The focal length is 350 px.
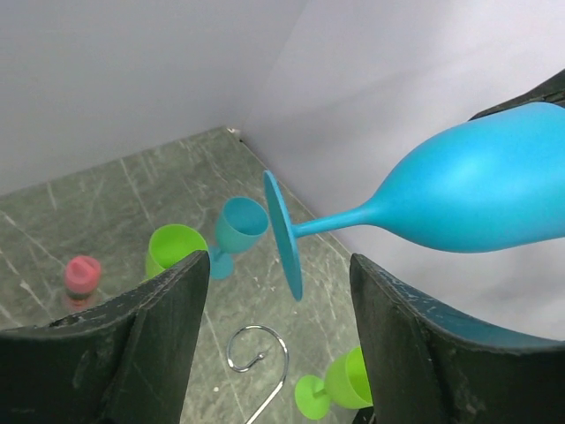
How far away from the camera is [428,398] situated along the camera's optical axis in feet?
0.24

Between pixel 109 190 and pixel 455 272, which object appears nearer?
pixel 109 190

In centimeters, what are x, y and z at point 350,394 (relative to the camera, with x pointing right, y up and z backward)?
(9.8, -25.9, -49.4)

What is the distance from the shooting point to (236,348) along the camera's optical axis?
2.010 ft

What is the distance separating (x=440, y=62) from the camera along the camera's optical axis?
0.65m

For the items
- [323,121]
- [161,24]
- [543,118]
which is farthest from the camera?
[323,121]

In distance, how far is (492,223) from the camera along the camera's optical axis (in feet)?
0.59

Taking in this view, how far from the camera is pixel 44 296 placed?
0.52 meters

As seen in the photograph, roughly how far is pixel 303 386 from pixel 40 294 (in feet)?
1.51

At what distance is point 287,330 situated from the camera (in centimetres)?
68.2

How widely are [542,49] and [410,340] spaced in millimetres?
688

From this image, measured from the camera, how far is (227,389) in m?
0.57

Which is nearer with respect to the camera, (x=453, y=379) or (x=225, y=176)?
(x=453, y=379)

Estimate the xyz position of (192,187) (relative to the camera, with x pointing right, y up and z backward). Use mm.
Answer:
(-203, 60, -782)

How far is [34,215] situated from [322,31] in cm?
67.5

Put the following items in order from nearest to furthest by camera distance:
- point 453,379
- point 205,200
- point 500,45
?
1. point 453,379
2. point 500,45
3. point 205,200

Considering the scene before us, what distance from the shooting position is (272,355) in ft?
2.09

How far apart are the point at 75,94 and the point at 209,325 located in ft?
1.44

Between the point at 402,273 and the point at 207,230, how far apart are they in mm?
504

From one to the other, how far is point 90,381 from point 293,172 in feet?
2.99

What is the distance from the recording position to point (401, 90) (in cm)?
71.0

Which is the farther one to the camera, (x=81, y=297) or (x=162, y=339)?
(x=81, y=297)

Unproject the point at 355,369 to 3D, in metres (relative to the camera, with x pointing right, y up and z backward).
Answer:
(0.120, -0.252, -0.559)
